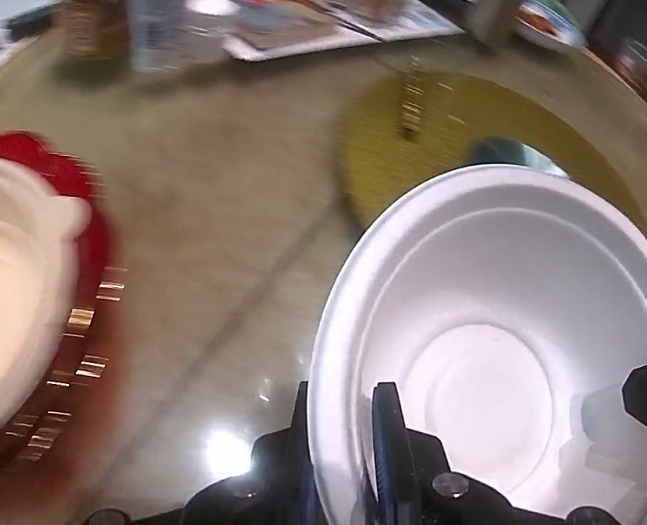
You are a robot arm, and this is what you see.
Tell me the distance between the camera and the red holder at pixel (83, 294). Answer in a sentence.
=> Along the camera's viewing axis, the red holder at pixel (83, 294) is 16.6 cm out.
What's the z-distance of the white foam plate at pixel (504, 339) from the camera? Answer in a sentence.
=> In camera coordinates, the white foam plate at pixel (504, 339) has a depth of 14.4 cm.
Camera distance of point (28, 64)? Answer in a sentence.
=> The distance between the lens and point (28, 64) is 34.8 cm.
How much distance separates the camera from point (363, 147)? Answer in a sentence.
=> The camera is separated from point (363, 147) by 34.3 cm.
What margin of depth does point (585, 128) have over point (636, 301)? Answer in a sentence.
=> The depth of point (585, 128) minus the depth of point (636, 301) comes out to 37.7 cm.
